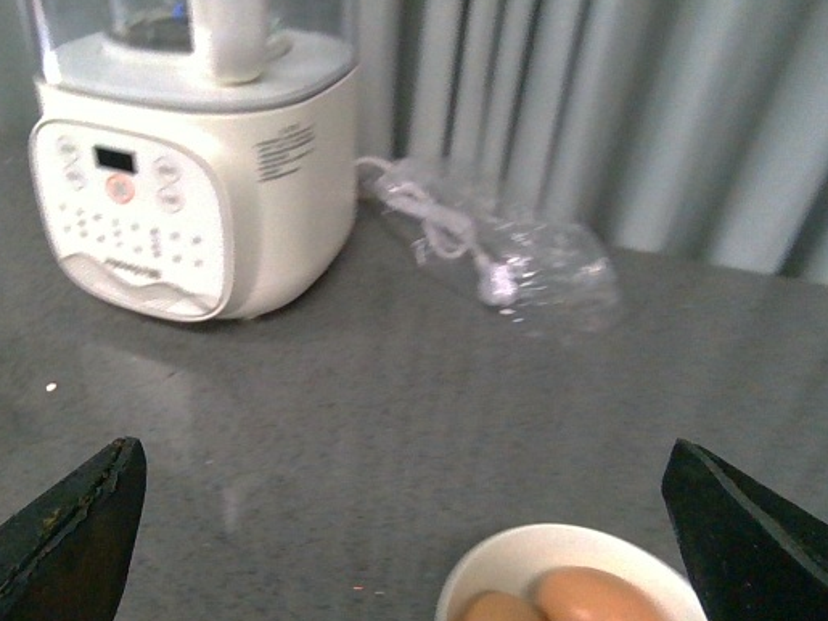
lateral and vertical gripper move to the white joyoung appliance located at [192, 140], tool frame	left by 10.4 centimeters; down by 3.7 centimeters
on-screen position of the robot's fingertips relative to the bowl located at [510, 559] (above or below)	above
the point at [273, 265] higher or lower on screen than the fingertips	higher
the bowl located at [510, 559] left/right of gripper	right
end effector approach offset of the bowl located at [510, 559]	13.6 centimeters
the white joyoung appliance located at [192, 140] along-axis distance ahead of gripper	33.1 centimeters
